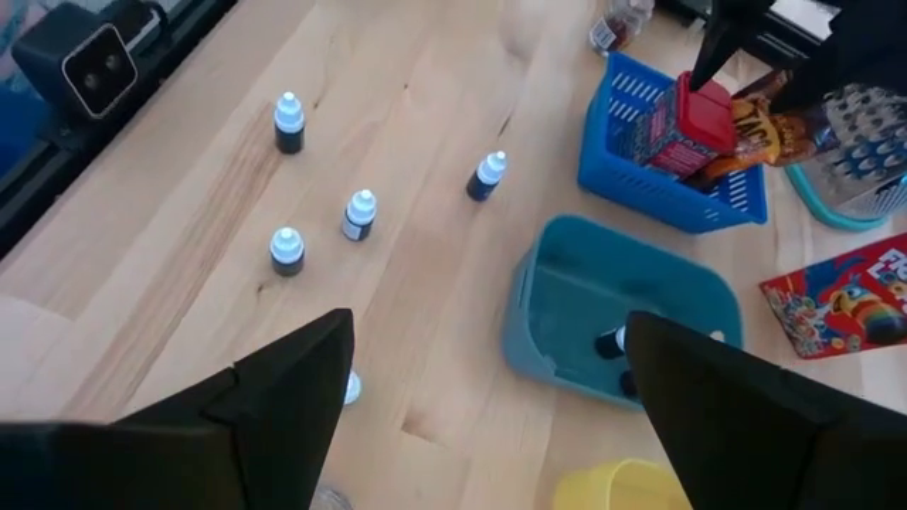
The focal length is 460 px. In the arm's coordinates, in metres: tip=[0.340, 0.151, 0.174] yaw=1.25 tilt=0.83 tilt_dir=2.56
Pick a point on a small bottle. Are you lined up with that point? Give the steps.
Small bottle: at (610, 342)
Going straight down, the gripper lands at: (380, 412)
Gap right in the picture ≈ 0.154 m
Gap up in the picture ≈ 0.049 m
Picture right, in the arm's axes = (cos(yaw), sin(yaw)) = (cos(1.25), sin(1.25)) = (0.315, 0.949)
Picture up, in the arm's axes = (-sin(yaw), cos(yaw)) = (-0.949, 0.315)
Move = gap right × picture right + gap up × picture up = 0.154 × (0.315, 0.949) + 0.049 × (-0.949, 0.315) = (0.002, 0.162) m
New position = tip + move = (0.340, 0.151) + (0.002, 0.162) = (0.342, 0.313) m
Distance to move = √(0.002² + 0.162²) = 0.162 m
Lined up (within 0.02 m)? 0.162 ≥ 0.02, so no
